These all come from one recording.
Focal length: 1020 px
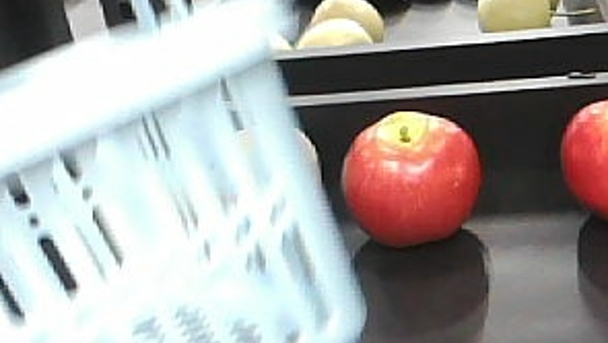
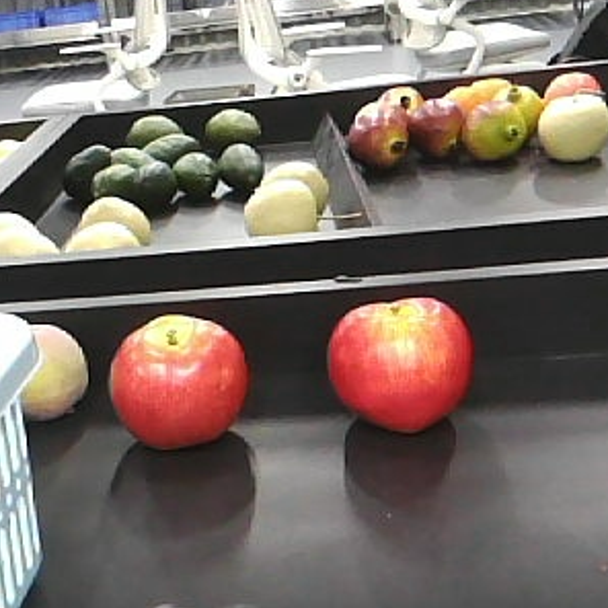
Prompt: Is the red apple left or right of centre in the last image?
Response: right

